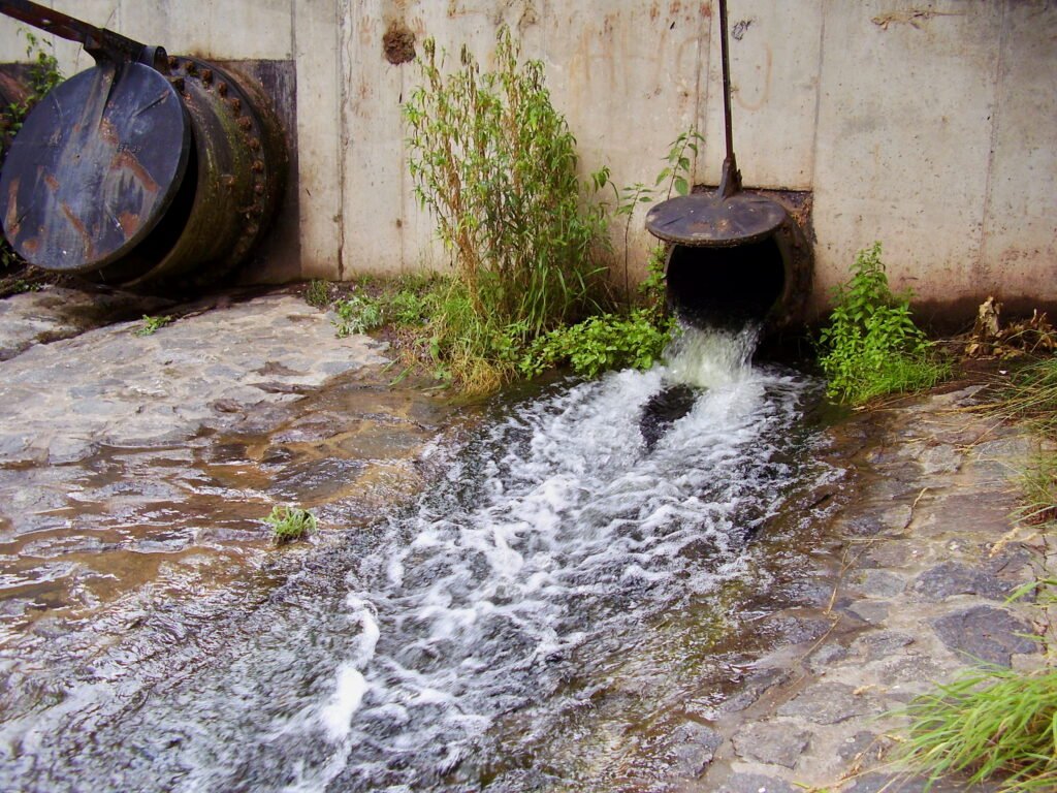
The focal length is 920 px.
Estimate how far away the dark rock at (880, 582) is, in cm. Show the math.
Edge pixels: (854, 583), (906, 583)
Actual size ≈ 18.3 cm
Apparent size = 906 - 854 = 52 px
Distance from the camera = focal length · actual size / apparent size = 920 · 18.3 / 52 = 323.8 cm
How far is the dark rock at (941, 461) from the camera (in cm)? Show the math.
Edge pixels: (919, 459), (962, 459)
Actual size ≈ 19.3 cm
Apparent size = 962 - 919 = 43 px
Distance from the camera = focal length · actual size / apparent size = 920 · 19.3 / 43 = 412.9 cm
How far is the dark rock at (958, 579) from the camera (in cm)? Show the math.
Edge pixels: (914, 584), (1012, 584)
Actual size ≈ 33.0 cm
Apparent size = 1012 - 914 = 98 px
Distance from the camera = focal length · actual size / apparent size = 920 · 33.0 / 98 = 309.8 cm
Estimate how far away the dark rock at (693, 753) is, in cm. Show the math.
Edge pixels: (694, 721), (694, 778)
Actual size ≈ 15.5 cm
Apparent size = 778 - 721 = 57 px
Distance from the camera = focal length · actual size / apparent size = 920 · 15.5 / 57 = 250.2 cm
